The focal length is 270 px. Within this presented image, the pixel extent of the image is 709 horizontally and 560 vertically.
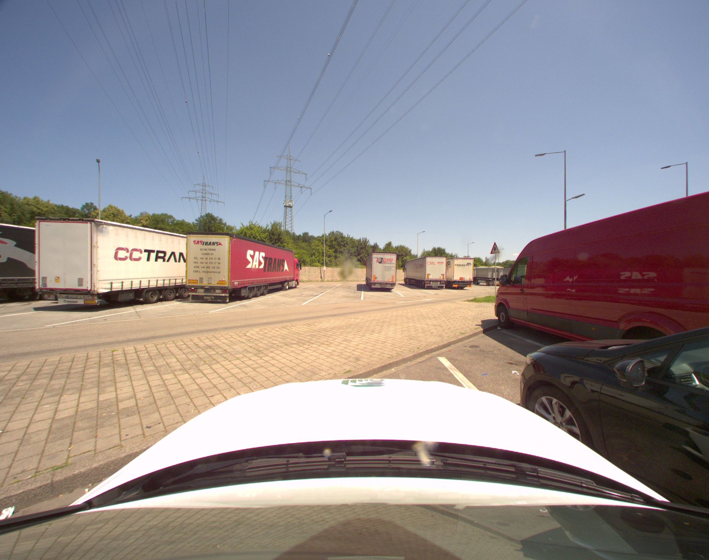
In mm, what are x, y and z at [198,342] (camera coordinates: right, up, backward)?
(-3439, -1360, -5688)

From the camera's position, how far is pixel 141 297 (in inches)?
556

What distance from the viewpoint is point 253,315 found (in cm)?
1114

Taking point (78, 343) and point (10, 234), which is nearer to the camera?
point (78, 343)

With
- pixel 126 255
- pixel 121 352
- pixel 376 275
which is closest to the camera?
pixel 121 352

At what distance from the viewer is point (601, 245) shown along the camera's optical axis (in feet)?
14.8

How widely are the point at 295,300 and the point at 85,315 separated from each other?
381 inches

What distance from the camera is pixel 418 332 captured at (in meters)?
6.91

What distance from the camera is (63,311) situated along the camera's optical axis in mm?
11794

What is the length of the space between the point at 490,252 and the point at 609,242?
1330 centimetres

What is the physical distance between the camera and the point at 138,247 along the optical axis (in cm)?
1361

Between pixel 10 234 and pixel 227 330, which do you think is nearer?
pixel 227 330

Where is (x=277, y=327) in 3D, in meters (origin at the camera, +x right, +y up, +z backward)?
(-2.26, -1.35, -7.30)

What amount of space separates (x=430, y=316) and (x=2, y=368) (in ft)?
31.8

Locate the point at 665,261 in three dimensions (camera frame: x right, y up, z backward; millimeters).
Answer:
(3996, 215, -3465)

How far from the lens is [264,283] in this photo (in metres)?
20.4

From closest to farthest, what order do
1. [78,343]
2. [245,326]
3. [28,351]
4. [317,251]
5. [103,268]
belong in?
[28,351] → [78,343] → [245,326] → [103,268] → [317,251]

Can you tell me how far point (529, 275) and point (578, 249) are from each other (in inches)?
64.3

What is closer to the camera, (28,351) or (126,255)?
(28,351)

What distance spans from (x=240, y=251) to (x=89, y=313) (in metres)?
7.24

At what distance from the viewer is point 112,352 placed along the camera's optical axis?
4895mm

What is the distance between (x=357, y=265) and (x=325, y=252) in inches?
328

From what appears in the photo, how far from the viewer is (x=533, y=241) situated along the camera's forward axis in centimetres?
665
